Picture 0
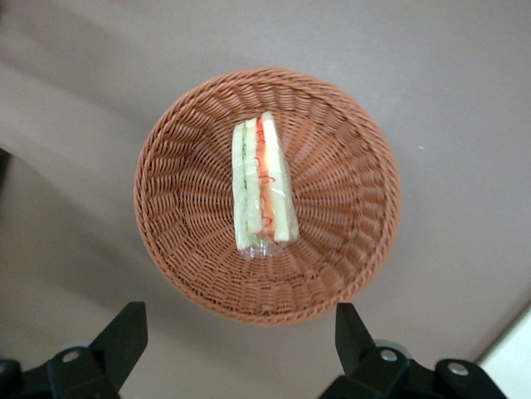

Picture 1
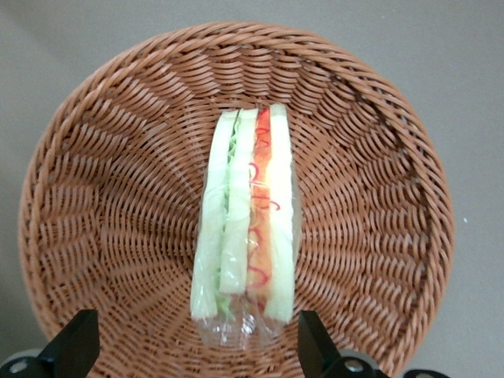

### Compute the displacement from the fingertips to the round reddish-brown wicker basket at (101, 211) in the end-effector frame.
8.7 cm to the left, 3.0 cm up, 11.4 cm forward.

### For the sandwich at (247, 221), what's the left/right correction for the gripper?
2.3 cm to the right.

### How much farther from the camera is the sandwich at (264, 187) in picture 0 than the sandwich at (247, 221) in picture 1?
12.5 cm.

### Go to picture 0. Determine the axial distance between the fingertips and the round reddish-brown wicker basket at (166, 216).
23.3 cm.

